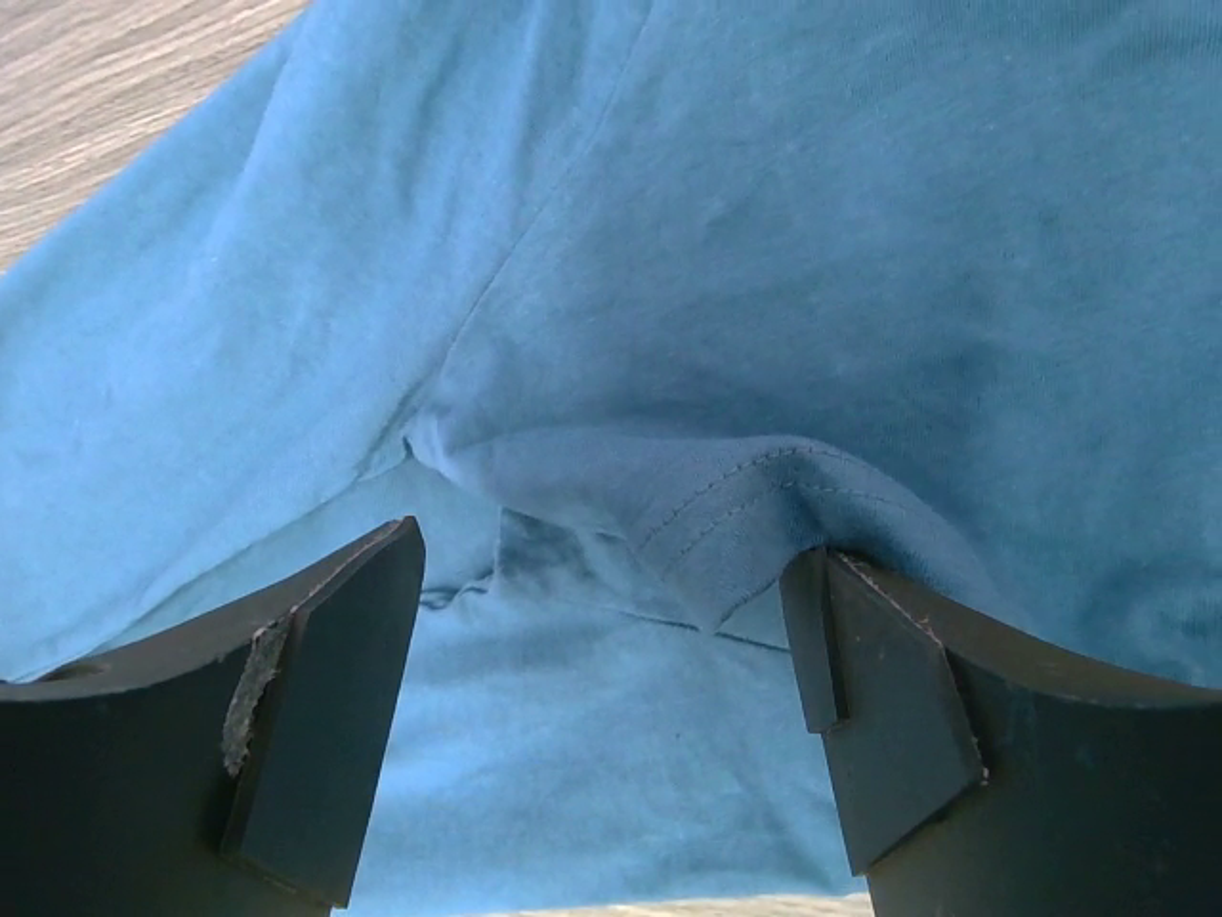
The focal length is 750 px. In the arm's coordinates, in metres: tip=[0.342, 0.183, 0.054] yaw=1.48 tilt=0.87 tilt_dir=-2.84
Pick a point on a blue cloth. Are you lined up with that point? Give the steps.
Blue cloth: pixel (659, 297)
Going straight down, the gripper lands at: (614, 541)
Gap right in the picture ≈ 0.000 m
Gap up in the picture ≈ 0.052 m
Picture right, in the arm's axes = (cos(yaw), sin(yaw)) = (cos(1.48), sin(1.48)) = (0.091, 0.996)
Picture up, in the arm's axes = (-sin(yaw), cos(yaw)) = (-0.996, 0.091)
Move = gap right · picture right + gap up · picture up = 0.000 · (0.091, 0.996) + 0.052 · (-0.996, 0.091) = (-0.052, 0.005) m
New position = tip + move = (0.342, 0.183) + (-0.052, 0.005) = (0.290, 0.188) m
Length of the move = √((-0.052)² + 0.005²) = 0.052 m
Lined up (within 0.02 m)? 0.052 ≥ 0.02, so no
